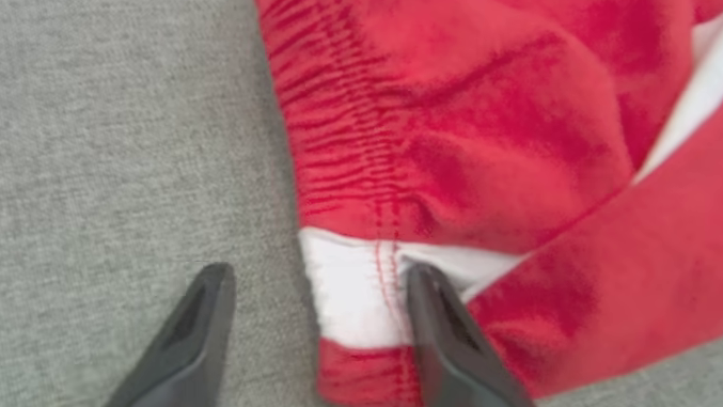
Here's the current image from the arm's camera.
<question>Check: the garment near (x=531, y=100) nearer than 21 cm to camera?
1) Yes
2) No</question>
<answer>1)</answer>
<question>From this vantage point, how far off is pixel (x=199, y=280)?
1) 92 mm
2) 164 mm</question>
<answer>1)</answer>
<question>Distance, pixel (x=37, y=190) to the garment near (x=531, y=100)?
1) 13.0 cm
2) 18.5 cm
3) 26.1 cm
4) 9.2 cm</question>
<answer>4)</answer>
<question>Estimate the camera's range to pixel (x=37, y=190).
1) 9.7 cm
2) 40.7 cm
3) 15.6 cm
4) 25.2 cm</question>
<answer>1)</answer>
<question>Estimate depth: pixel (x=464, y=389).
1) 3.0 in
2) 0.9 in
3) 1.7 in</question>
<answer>1)</answer>
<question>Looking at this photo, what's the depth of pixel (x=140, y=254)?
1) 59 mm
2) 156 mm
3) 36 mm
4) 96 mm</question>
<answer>4)</answer>
